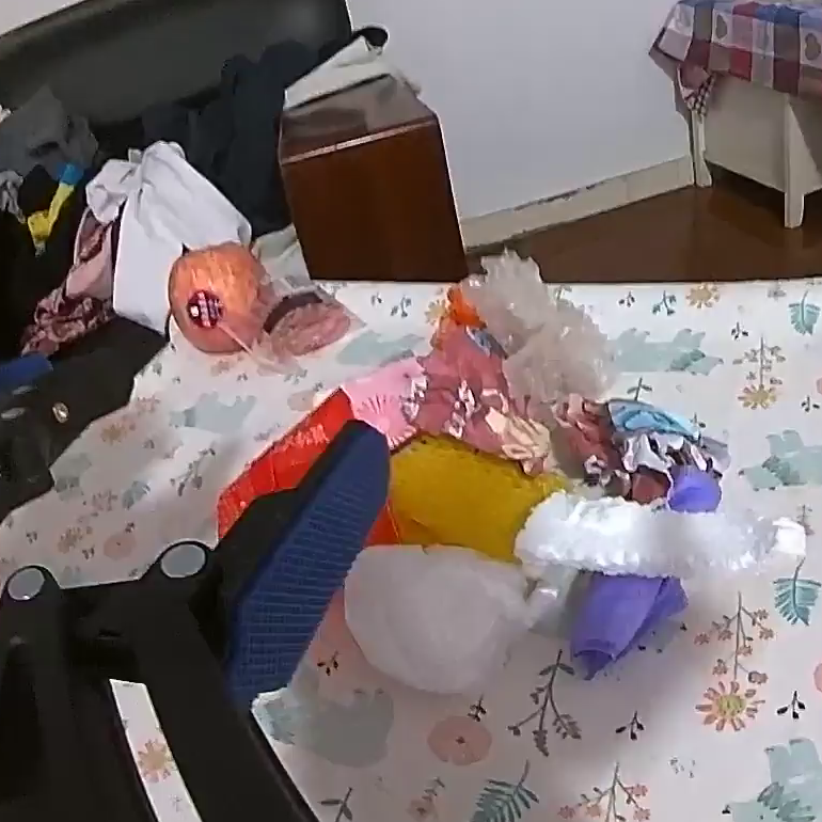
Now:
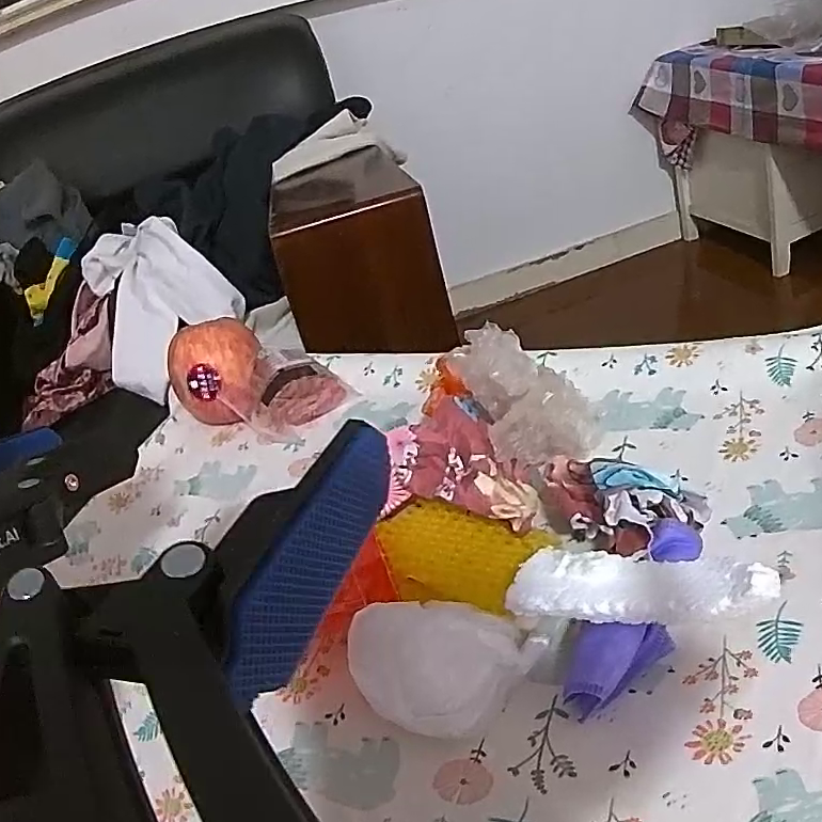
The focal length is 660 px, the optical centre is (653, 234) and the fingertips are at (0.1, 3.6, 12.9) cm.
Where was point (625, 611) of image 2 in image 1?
[640, 563]
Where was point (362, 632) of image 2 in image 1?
[360, 577]
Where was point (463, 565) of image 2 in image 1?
[470, 508]
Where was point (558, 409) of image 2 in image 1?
[575, 345]
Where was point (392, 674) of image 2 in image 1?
[390, 623]
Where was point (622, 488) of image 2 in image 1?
[642, 431]
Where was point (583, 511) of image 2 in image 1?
[598, 455]
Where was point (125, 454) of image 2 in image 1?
[119, 383]
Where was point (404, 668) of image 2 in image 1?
[403, 618]
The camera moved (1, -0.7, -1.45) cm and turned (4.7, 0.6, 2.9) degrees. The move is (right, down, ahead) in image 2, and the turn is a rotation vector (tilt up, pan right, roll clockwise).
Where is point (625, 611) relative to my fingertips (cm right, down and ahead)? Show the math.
Same point in image 1: (640, 563)
Lens distortion: too large to triangulate
Depth by eye ≈ 21.4 cm
Right of the camera ≈ -1.0 cm
Down from the camera ≈ 13.9 cm
From the fingertips = (right, down, depth) - fingertips = (-1.0, 13.9, 21.4) - (0.1, 3.6, 12.9) = (-1.1, 10.3, 8.5) cm
Would closing now pinch that exact spot? no
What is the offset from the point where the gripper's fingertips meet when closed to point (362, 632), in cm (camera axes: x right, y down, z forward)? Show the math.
Same point in image 1: (360, 577)
Lens distortion: too large to triangulate
Depth by eye ≈ 20.6 cm
Right of the camera ≈ -11.4 cm
Down from the camera ≈ 15.7 cm
From the fingertips = (right, down, depth) - fingertips = (-11.4, 15.7, 20.6) - (0.1, 3.6, 12.9) = (-11.5, 12.1, 7.7) cm
Would closing now pinch that exact spot? no
